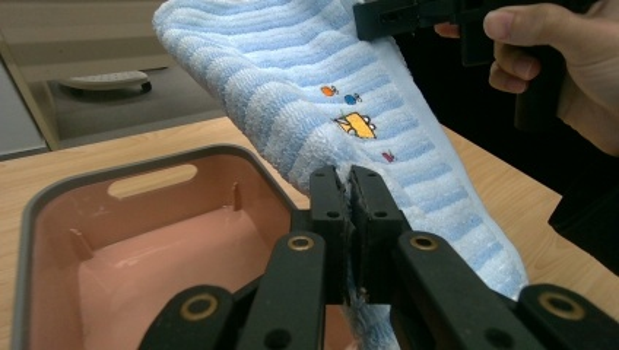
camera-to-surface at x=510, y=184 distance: 49.0 centimetres
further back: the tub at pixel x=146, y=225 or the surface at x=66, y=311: the tub at pixel x=146, y=225
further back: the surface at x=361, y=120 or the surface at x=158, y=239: the surface at x=158, y=239
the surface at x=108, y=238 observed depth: 32.1 centimetres
